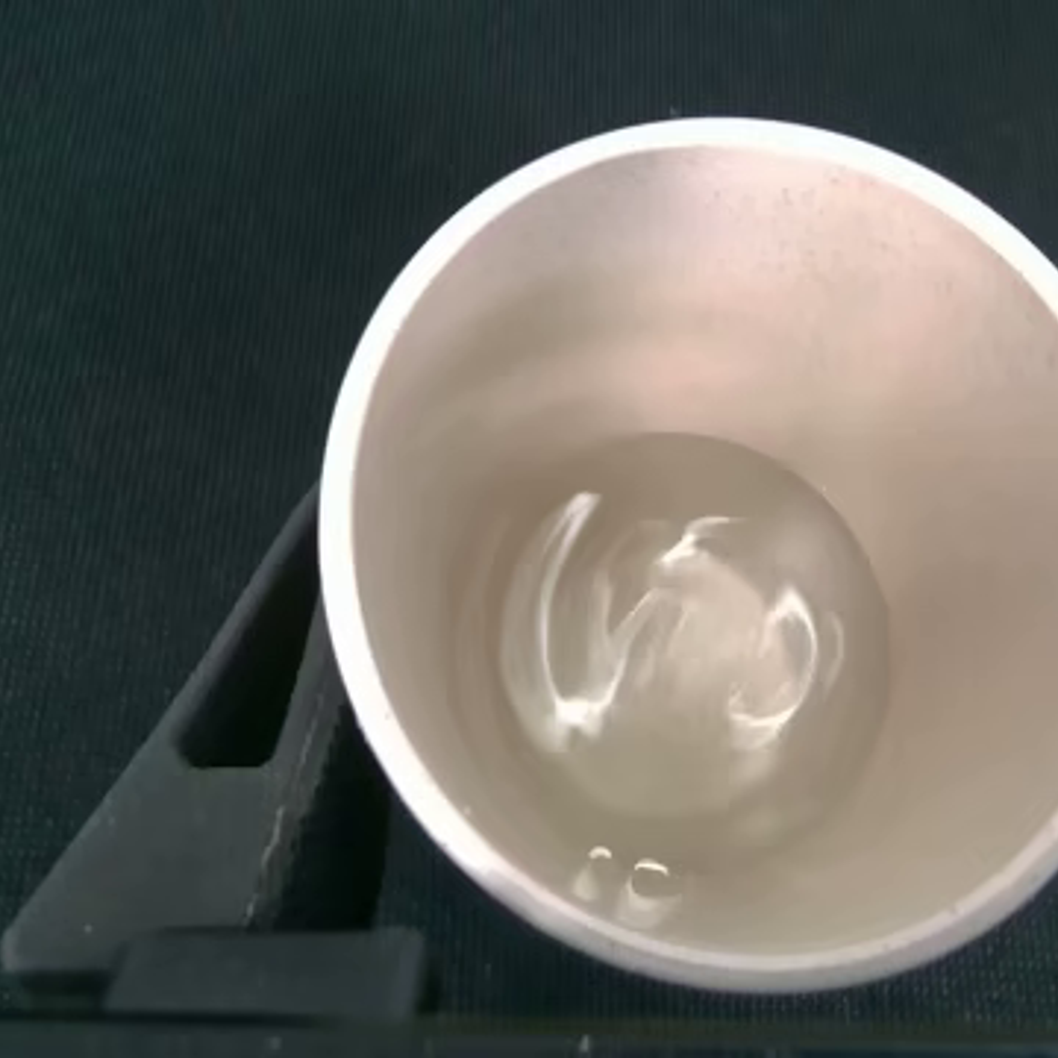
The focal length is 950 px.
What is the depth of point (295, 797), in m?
0.072
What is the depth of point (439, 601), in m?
0.099
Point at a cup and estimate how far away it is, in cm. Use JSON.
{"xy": [724, 280], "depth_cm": 10.0}
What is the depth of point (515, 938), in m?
0.156
